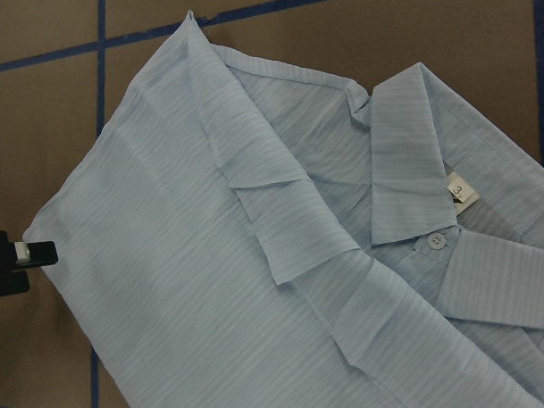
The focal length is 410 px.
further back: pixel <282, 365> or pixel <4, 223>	pixel <4, 223>
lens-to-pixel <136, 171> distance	0.399 m
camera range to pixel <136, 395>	0.378 m
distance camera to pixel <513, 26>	0.287 m
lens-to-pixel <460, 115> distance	0.296 m
